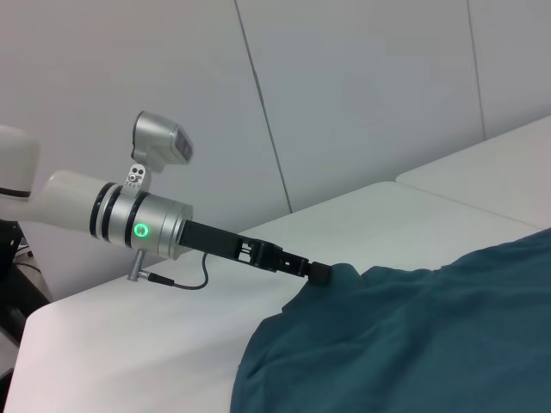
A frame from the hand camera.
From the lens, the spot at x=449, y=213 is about 0.686 meters away.
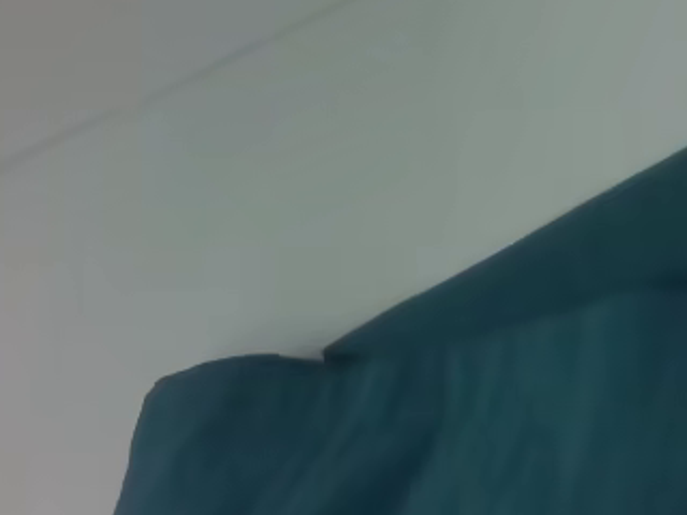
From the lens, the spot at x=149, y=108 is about 0.588 meters away.
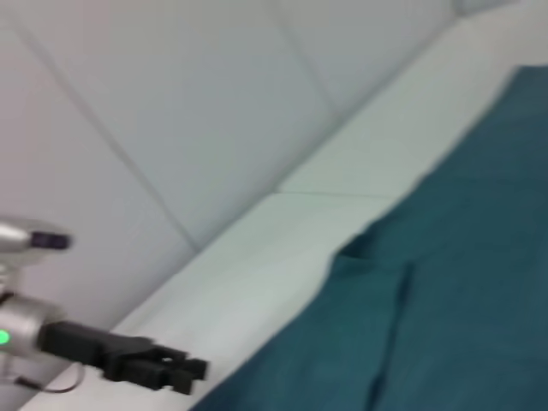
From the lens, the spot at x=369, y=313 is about 0.483 meters away.
